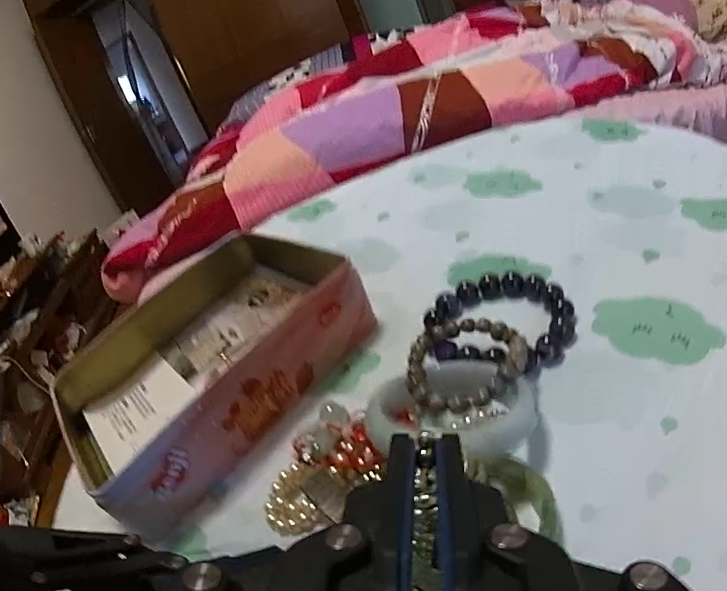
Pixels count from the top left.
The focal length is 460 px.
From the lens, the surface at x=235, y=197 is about 0.897 m away.
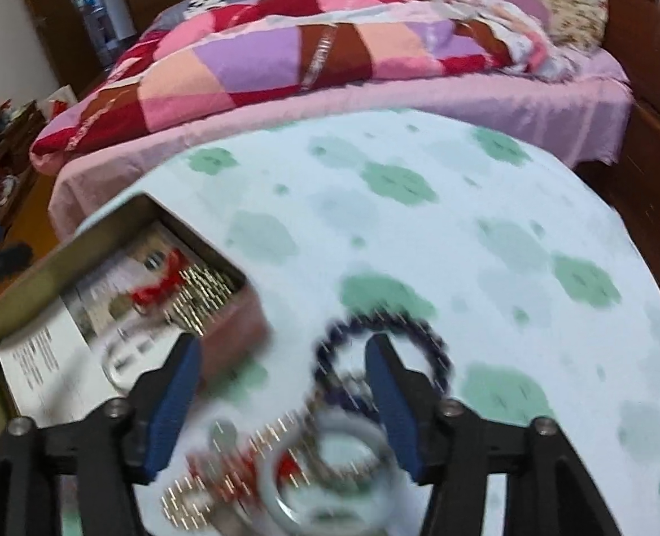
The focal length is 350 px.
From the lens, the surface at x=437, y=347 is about 0.199 m away.
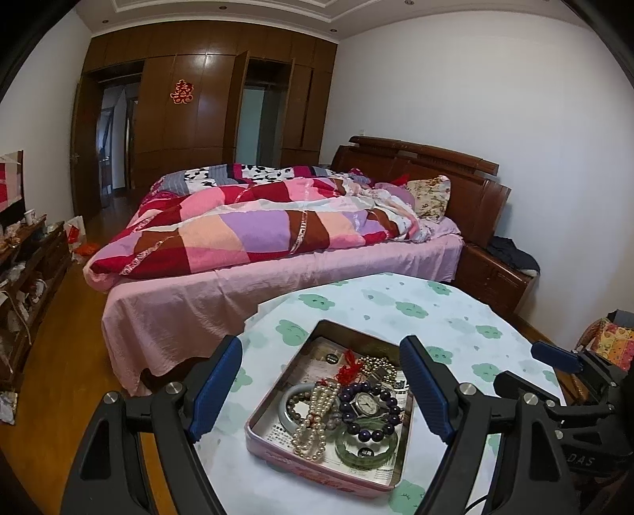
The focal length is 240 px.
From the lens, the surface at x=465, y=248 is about 1.411 m away.
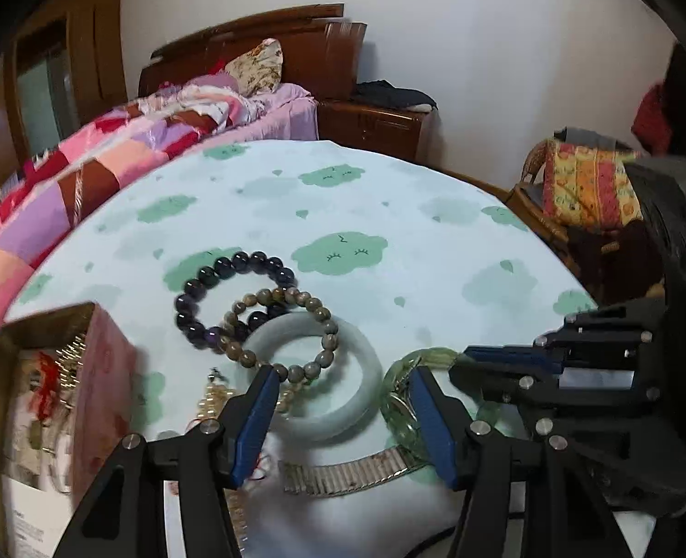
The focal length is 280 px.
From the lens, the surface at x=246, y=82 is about 1.139 m away.
